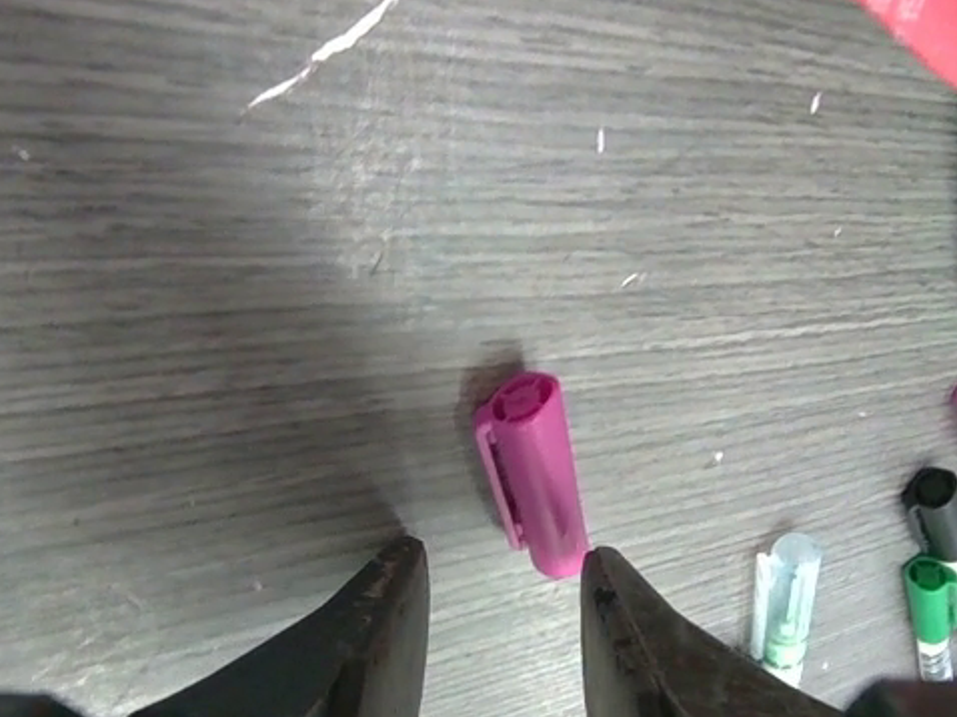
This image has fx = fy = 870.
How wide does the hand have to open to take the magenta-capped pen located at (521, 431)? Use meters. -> 0.015
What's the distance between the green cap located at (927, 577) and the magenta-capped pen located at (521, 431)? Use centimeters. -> 17.7
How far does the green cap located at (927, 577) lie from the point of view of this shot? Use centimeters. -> 25.5
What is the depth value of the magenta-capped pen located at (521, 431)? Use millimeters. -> 133
